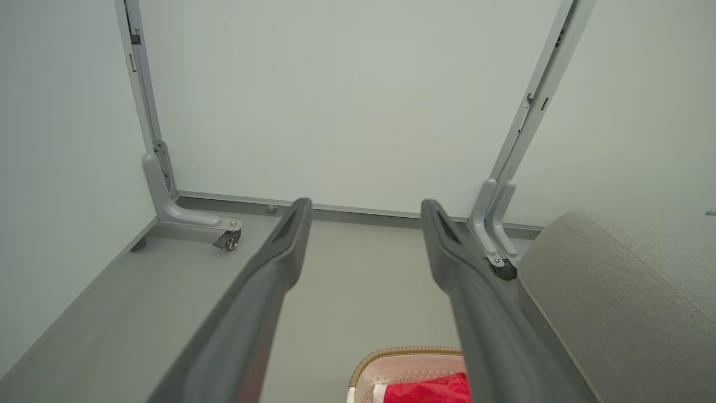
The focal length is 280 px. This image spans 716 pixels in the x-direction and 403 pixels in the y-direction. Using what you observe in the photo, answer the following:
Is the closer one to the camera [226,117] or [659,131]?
[226,117]

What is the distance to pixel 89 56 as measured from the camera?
436 millimetres

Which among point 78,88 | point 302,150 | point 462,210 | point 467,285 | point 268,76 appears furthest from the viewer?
point 462,210

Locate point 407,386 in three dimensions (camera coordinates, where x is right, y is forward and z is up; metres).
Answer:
(0.082, 0.439, -0.320)

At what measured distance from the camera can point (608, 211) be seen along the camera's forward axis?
549 mm

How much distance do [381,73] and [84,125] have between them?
1.976 feet

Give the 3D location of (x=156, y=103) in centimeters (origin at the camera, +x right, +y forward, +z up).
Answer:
(-50.8, 67.1, 22.3)

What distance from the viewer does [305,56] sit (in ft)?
2.100

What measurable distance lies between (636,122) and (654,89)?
0.097 meters

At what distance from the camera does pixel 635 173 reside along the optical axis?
867mm

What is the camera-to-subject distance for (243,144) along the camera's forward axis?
0.744m

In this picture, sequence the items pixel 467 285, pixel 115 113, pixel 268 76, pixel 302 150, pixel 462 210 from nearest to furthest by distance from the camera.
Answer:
pixel 467 285, pixel 115 113, pixel 268 76, pixel 302 150, pixel 462 210

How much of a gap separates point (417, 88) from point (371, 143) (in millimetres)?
183

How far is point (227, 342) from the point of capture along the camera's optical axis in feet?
0.187

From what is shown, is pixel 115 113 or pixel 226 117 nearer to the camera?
pixel 115 113

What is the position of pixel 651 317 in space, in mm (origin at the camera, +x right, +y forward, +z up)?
(445, 385, -191)

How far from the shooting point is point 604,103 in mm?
740

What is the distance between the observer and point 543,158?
2.692 feet

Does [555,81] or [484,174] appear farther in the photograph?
[484,174]

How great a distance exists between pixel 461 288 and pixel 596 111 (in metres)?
0.971

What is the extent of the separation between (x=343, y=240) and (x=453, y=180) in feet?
1.283

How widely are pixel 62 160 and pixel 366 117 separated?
0.609 meters

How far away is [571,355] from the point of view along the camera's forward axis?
1.623 ft
